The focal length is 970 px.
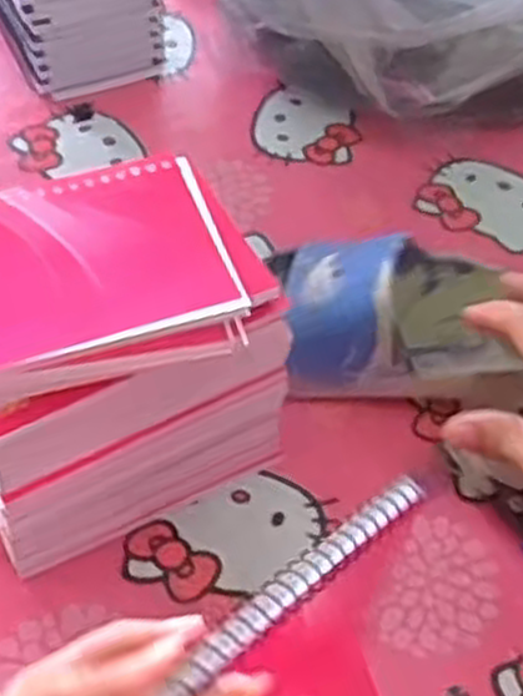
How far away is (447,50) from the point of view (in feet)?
1.865

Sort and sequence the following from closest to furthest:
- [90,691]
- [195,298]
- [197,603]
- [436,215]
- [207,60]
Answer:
[90,691], [195,298], [197,603], [436,215], [207,60]

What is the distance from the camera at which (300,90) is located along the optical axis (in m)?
0.653

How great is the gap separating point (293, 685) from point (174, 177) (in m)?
0.199

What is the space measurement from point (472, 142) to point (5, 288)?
388mm

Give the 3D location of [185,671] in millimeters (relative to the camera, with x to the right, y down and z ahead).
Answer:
(-19, 82, 258)

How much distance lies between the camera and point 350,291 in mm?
474

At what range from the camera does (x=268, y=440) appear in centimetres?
46.1

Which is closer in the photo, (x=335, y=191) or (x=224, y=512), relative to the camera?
(x=224, y=512)

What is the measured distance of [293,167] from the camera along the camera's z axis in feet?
1.998

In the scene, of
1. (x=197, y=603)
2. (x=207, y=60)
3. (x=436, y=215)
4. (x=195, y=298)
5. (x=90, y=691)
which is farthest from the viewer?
(x=207, y=60)

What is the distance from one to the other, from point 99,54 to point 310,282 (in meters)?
0.253

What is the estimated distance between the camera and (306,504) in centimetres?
47.0

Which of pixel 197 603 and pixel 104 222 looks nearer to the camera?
pixel 104 222

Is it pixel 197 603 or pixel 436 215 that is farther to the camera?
pixel 436 215

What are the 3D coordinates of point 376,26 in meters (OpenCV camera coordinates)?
(0.069, -0.192, 0.564)

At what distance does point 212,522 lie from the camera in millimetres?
461

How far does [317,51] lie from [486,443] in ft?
0.957

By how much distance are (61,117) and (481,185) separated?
0.276 m

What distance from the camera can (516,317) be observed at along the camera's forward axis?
17.08 inches

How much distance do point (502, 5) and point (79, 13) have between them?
0.864ft

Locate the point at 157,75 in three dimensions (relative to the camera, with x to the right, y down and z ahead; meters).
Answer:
(-0.073, -0.191, 0.662)

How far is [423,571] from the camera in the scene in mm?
452
